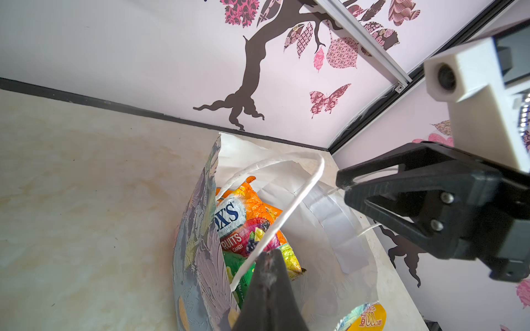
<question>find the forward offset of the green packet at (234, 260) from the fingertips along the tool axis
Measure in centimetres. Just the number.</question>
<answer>6.9</answer>
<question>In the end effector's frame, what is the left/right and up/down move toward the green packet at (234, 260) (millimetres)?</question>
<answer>34 to the left; 92 down</answer>
